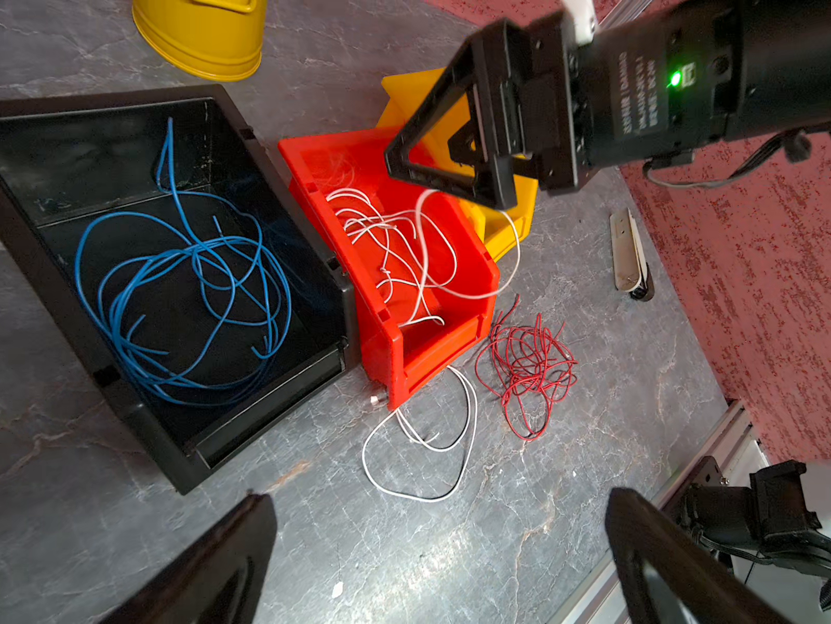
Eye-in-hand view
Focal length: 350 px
Q1. Sliding the black rectangular plastic bin seen at (51,161) straight sideways out of the frame, which way is the shorter trip, right or left?
A1. left

Q2. If this photo were cropped to just its right half, would most of the black rectangular plastic bin seen at (51,161) survive the crop?
A2. no

